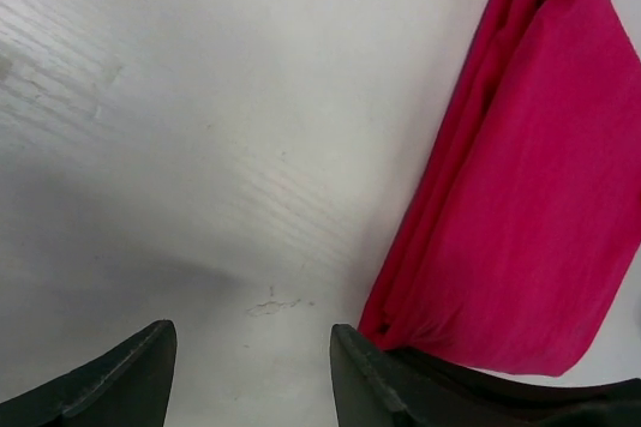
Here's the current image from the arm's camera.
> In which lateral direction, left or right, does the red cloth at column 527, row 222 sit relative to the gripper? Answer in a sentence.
The side of the gripper that the red cloth at column 527, row 222 is on is the right.
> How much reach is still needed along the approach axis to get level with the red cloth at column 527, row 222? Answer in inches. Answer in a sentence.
Projected onto the approach axis, the distance from the fingertips to the red cloth at column 527, row 222 comes to 4.3in.
